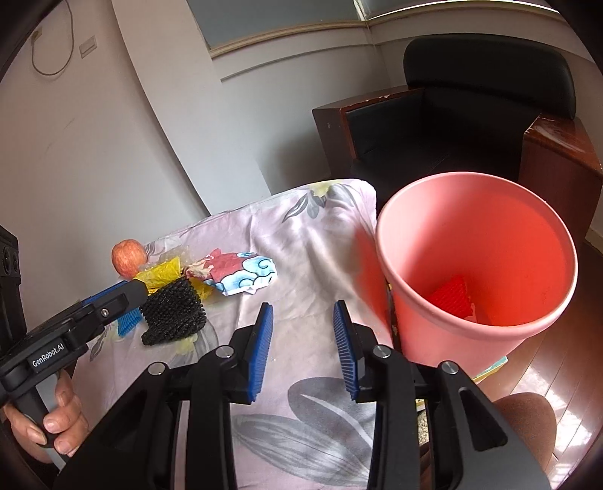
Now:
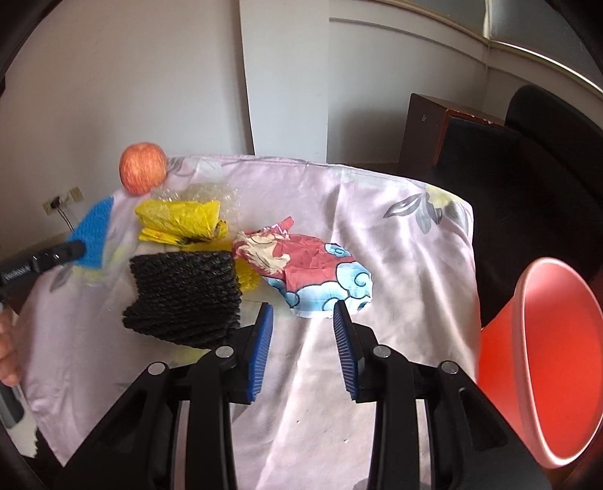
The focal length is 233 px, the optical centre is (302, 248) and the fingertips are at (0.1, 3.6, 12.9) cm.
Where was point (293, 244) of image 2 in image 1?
[215, 259]
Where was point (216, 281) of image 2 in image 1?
[183, 294]
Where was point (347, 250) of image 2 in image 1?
[257, 252]
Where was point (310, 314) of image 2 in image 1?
[233, 291]
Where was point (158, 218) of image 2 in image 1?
[147, 280]
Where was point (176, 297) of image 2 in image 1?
[167, 313]
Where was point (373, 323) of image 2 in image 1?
[280, 287]
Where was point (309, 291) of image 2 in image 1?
[227, 279]
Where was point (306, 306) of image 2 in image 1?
[229, 287]
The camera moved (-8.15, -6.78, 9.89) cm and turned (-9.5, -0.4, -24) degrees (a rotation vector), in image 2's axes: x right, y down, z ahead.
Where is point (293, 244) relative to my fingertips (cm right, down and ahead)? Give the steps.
In image 1: (215, 259)
Lens distortion: too large to triangulate
Estimated depth ≈ 15.7 cm
Right of the camera = (x - centre x) × depth / focal length = (293 - 302) × 15.7 / 233 = -0.6 cm
Down from the camera = (y - centre y) × depth / focal length = (244 - 248) × 15.7 / 233 = -0.3 cm
Offset = (right, down, depth) - fingertips = (-0.6, -0.3, 15.7) - (0.1, 3.6, 12.9) = (-0.7, -3.9, 2.8) cm
Between the fingers? no
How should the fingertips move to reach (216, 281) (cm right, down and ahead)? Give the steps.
In image 1: (183, 294)
Lens distortion: noticeable, but triangulation still works here
Without the rotation = (183, 294) rotated by (9.5, 0.4, 24) degrees = (185, 204)
Disparity in y = 204 - 281 = -77 px
Pixels from centre = 204 - 248 = -44 px
Depth = (focal length × move down - pixels from centre × move ahead) / disparity = (233 × (-6.78) - (-44) × 9.89) / (-77) = (-1579.74 - (-435.16)) / (-77) = -1144.58 / (-77) = 14.9 cm
Right of the camera ≈ -5.8 cm
Down from the camera ≈ 2.2 cm
Offset = (right, down, depth) - fingertips = (-5.8, 2.2, 14.9) - (0.1, 3.6, 12.9) = (-5.9, -1.4, 2.0) cm
Between the fingers? no
